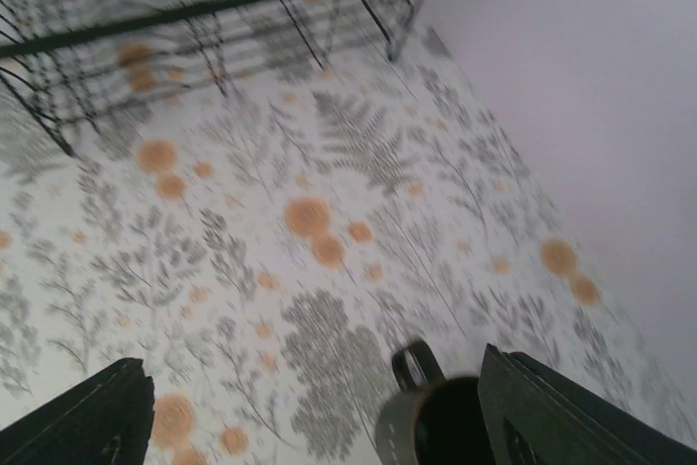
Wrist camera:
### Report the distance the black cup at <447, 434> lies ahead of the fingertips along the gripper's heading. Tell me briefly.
Approx. 17.3 centimetres.

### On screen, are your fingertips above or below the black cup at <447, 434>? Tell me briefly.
The fingertips appear above the black cup at <447, 434> in the photo.

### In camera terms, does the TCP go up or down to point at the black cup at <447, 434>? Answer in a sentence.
That's a move down.

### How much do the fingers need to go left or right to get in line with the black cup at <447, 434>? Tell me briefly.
Just about 9.8 centimetres to the right.

